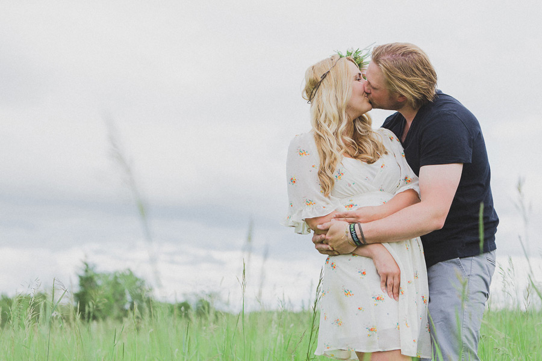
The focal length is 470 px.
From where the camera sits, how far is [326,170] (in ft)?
8.89

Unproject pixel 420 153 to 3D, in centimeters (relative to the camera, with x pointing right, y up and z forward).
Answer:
(95, 17, 296)

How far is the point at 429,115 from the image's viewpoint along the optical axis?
2.96 meters

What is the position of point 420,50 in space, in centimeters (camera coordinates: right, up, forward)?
(101, 88, 315)

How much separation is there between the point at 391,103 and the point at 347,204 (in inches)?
34.7

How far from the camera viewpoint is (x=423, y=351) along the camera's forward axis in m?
2.62

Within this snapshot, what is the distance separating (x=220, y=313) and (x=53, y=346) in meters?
1.27

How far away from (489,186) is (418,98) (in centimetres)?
77

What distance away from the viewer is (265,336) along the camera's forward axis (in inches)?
154

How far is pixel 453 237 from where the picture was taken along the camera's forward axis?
2895 mm

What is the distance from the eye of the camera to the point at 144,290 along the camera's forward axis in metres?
2.62

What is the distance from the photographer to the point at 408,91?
306cm

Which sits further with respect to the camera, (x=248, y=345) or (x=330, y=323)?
(x=248, y=345)

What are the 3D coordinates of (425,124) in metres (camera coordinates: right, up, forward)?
(0.97, 0.35, 2.93)

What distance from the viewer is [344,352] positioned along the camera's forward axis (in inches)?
105

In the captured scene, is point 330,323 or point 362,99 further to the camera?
point 362,99

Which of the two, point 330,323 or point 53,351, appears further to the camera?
point 53,351

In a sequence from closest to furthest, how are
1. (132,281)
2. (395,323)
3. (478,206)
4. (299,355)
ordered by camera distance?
1. (132,281)
2. (395,323)
3. (478,206)
4. (299,355)

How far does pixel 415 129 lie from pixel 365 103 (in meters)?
0.37

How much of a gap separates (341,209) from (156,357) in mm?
1560

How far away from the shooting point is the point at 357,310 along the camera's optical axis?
2.53 m

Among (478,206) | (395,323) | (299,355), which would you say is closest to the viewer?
(395,323)

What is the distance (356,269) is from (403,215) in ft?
1.32
